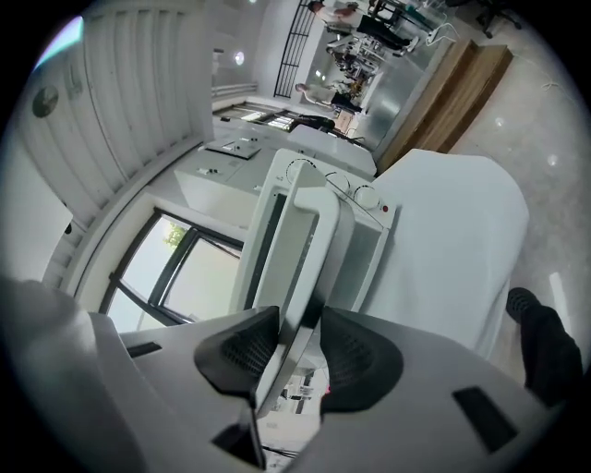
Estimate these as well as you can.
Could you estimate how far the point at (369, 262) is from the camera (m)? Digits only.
0.267
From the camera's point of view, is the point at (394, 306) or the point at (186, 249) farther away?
point at (186, 249)
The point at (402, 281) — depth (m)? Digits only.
0.205
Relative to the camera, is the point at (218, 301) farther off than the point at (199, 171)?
Yes
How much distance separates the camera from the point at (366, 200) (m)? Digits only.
0.232
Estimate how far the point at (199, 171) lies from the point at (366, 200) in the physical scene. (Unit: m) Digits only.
1.029
